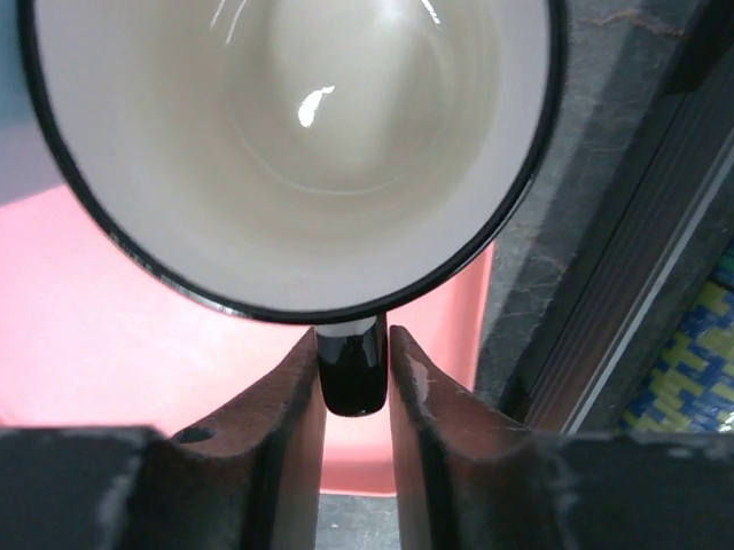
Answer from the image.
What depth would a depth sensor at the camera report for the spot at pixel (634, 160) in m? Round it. Around 0.17 metres.
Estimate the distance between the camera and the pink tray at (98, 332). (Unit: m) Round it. Around 0.21 metres.
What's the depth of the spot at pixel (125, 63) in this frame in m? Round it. Around 0.09 metres.
